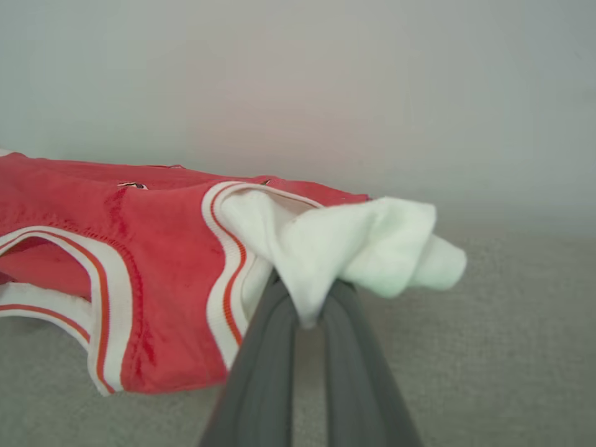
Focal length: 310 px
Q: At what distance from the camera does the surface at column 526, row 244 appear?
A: The depth is 10.8 inches.
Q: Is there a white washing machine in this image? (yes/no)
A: No.
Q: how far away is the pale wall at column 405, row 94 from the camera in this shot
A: Somewhere near 14.8 inches.
